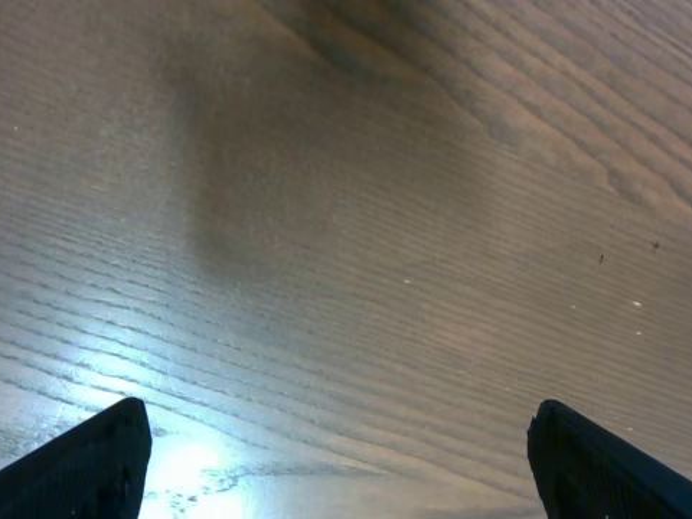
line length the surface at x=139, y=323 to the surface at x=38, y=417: 6 cm
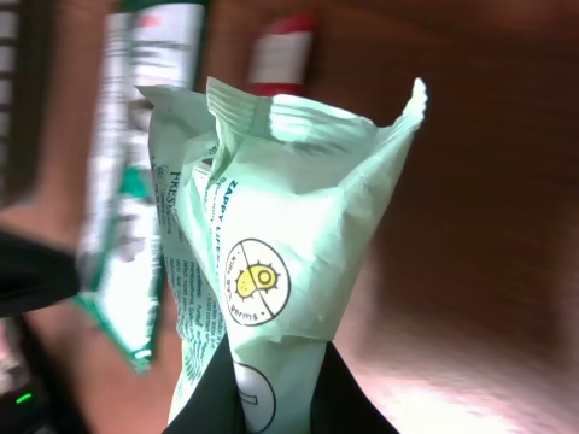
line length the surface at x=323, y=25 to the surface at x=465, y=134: 9 cm
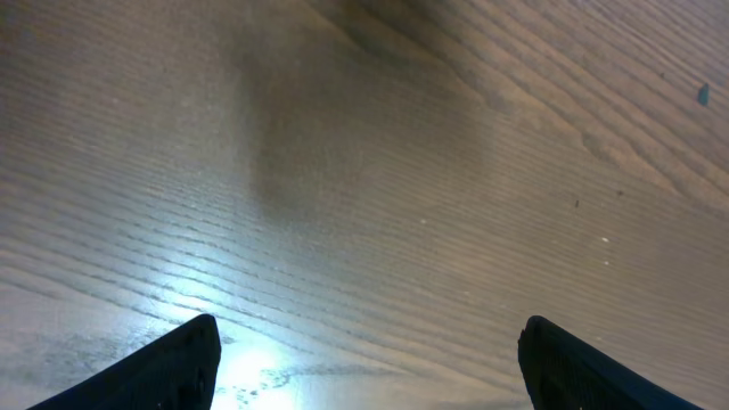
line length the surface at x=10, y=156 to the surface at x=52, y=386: 12 cm
